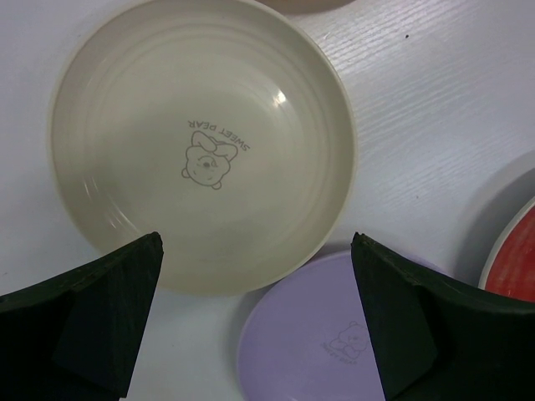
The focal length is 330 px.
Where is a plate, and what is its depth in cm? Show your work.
Location: (203, 131)
Edges: (50, 147), (355, 147)
Span in pixels = 355 − 50 = 305 px
True span ≈ 19.6 cm
Depth = focal length × true span / span in pixels = 330 × 19.6 / 305 = 21.2 cm
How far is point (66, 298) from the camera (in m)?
0.080
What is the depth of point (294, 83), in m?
0.220
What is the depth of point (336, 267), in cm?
26.2
